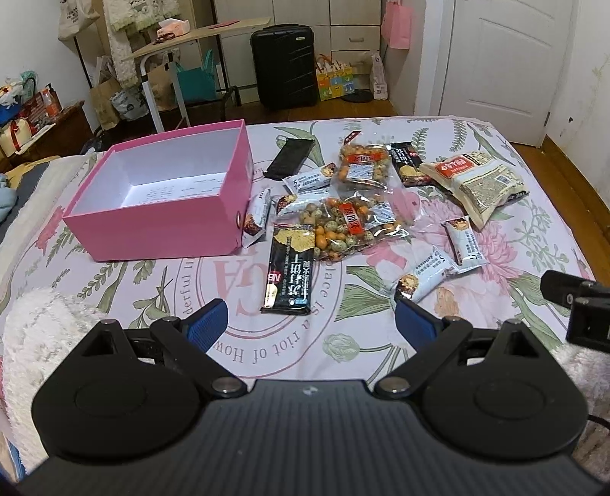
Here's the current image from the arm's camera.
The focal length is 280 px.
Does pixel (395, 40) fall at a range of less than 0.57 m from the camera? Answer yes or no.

No.

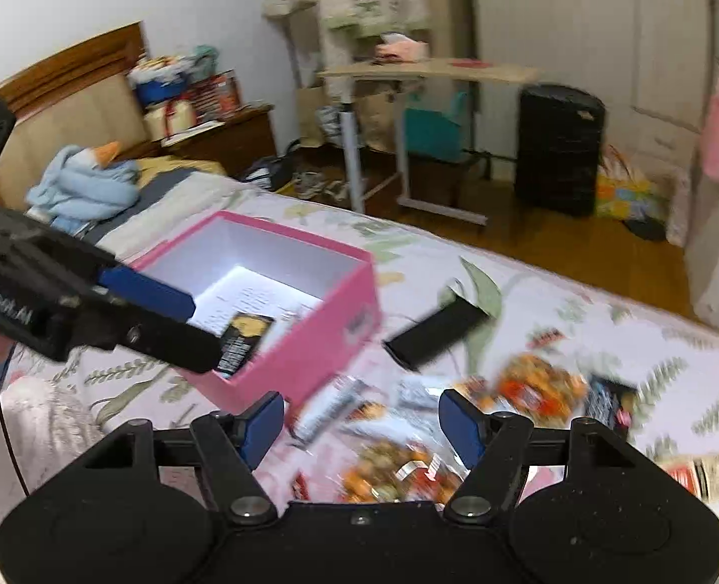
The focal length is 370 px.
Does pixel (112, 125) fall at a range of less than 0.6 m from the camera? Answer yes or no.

No.

